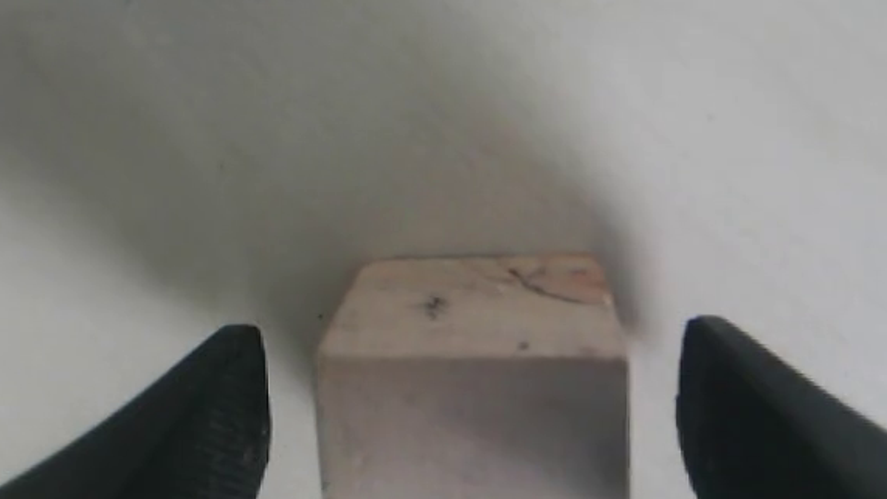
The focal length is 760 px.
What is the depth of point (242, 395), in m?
0.107
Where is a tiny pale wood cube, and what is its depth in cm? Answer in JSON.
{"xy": [473, 405], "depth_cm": 9.9}
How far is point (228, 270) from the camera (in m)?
0.139
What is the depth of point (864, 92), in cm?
12.8
